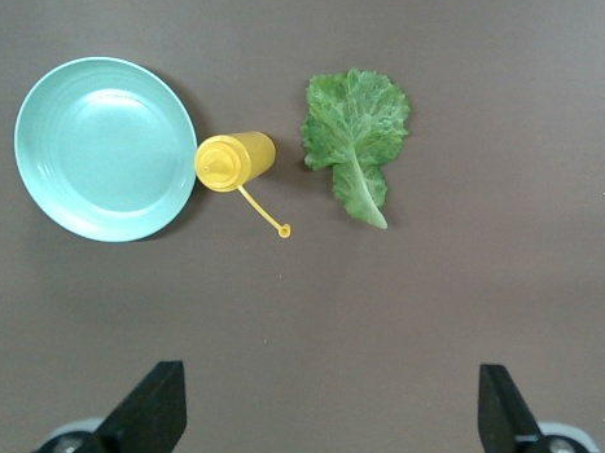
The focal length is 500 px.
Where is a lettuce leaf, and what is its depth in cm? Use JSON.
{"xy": [356, 136], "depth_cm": 53.0}
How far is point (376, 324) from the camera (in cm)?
58.7
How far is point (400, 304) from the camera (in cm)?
58.3
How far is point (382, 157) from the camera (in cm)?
55.1
